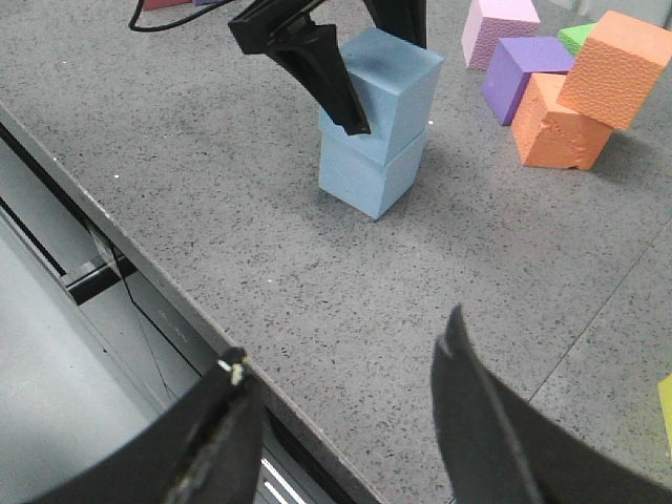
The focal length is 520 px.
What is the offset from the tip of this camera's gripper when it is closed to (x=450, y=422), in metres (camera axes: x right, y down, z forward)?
(0.017, -0.001, -0.029)

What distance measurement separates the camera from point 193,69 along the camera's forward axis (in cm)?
53.1

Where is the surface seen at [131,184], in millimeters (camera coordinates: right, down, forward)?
(-163, -45, 420)

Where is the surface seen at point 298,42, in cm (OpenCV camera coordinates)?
(-2.0, -11.4, 29.9)

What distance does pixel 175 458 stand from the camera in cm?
7.2

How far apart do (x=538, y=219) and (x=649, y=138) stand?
18.9 centimetres

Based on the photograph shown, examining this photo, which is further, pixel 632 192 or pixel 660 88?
pixel 660 88

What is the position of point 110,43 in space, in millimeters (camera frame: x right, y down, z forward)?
(-234, -207, 551)

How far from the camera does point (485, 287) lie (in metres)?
0.380

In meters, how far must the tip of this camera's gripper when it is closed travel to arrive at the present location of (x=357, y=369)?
0.219

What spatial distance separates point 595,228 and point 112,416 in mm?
1076

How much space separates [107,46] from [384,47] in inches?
13.27

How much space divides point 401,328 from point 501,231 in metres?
0.129

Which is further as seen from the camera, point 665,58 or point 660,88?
point 660,88

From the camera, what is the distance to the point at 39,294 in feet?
4.364

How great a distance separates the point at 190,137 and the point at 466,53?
323 mm

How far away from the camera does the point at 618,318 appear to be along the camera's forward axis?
1.217 ft

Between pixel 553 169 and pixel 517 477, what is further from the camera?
pixel 553 169

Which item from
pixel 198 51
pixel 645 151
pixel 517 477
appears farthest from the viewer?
pixel 198 51

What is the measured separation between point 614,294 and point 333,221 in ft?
0.710

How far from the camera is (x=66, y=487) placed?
6.5 centimetres

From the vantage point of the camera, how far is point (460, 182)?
0.452 meters

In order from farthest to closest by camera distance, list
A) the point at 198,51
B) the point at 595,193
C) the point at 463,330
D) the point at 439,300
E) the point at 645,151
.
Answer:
the point at 198,51
the point at 645,151
the point at 595,193
the point at 439,300
the point at 463,330

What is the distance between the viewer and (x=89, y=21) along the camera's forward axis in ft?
1.888

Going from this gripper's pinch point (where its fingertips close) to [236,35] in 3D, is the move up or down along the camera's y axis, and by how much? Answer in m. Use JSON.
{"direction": "up", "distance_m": 0.152}

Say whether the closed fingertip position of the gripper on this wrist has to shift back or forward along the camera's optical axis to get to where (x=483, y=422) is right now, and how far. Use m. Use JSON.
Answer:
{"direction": "back", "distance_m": 0.034}

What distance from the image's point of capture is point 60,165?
428mm
